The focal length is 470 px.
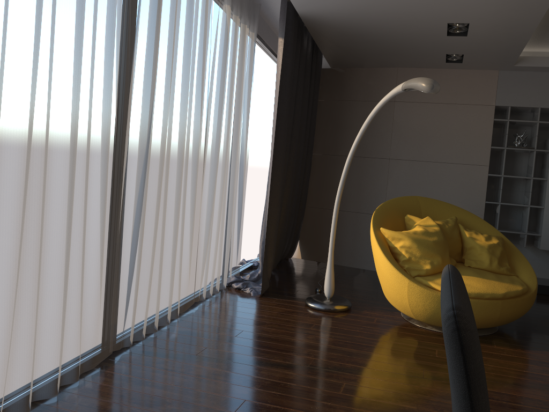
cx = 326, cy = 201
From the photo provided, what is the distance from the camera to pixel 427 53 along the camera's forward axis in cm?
501

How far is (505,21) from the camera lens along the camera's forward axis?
385cm

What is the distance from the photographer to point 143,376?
8.01ft

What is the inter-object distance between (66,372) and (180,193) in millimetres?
1302

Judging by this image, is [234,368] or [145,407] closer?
[145,407]

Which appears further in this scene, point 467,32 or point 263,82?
point 263,82

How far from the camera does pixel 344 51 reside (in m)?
5.18

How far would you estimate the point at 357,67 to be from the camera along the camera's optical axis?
5868 millimetres

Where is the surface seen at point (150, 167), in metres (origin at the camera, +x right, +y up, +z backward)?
(-1.08, 0.21, -2.88)

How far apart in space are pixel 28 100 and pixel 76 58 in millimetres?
340

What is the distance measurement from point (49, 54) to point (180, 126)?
1.22 m

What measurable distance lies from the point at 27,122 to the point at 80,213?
545 mm

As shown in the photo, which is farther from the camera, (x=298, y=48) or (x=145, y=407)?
(x=298, y=48)

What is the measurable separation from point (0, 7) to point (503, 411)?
2.81m

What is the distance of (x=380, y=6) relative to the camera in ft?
12.3

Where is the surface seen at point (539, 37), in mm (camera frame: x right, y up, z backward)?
(2146, 1647, -4753)

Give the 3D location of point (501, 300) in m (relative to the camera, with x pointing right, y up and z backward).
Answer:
(1.29, -0.73, -3.49)

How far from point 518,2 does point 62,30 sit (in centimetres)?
301

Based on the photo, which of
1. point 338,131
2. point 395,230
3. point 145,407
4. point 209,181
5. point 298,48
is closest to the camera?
point 145,407

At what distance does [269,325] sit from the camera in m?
3.43

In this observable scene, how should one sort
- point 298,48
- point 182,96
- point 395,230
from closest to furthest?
point 182,96
point 395,230
point 298,48

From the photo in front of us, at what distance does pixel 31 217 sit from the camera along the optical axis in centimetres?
195

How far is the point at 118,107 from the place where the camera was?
2478 millimetres
